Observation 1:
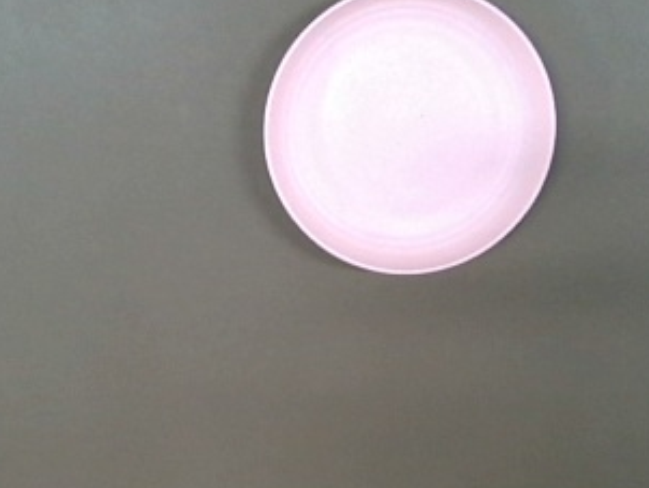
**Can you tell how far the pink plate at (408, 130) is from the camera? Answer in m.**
0.594

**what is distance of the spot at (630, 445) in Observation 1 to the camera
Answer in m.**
0.654

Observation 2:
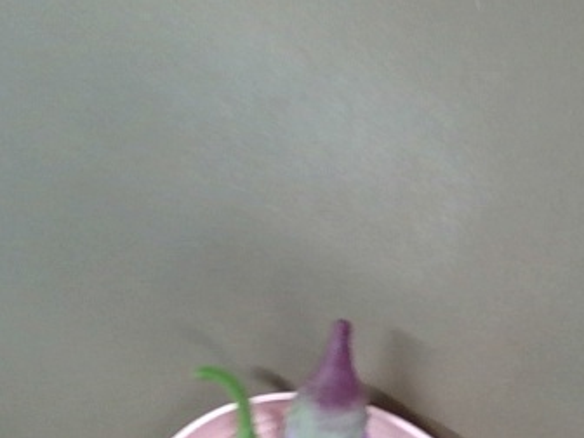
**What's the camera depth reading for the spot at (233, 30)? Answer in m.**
0.341

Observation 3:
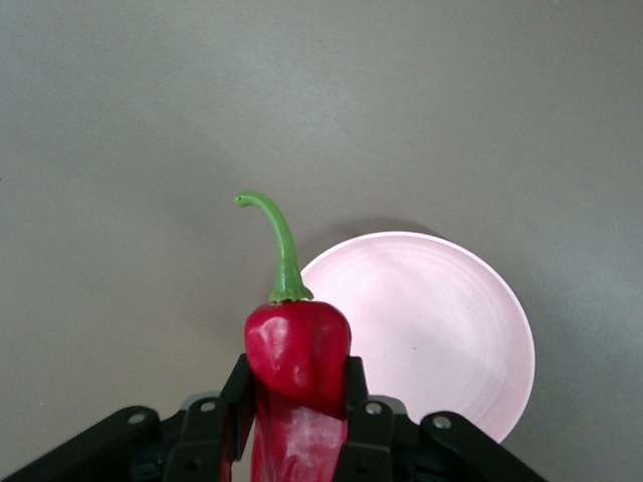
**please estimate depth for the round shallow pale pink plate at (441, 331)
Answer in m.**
0.310

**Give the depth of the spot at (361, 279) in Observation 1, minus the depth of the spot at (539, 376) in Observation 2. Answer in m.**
0.340

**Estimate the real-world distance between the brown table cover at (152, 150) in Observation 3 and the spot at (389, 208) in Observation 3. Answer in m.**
0.212

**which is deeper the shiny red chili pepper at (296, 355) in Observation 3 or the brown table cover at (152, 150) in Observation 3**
brown table cover

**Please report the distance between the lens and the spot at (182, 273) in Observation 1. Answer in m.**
0.614

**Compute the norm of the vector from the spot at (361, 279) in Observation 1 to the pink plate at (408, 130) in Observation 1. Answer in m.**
0.114

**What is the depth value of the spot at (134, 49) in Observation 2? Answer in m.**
0.361

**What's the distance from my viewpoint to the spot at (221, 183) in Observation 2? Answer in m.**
0.340

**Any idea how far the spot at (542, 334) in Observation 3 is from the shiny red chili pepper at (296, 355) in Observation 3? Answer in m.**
0.245

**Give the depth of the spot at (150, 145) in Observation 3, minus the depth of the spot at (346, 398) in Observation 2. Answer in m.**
0.083

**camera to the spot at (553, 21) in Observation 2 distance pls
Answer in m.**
0.287

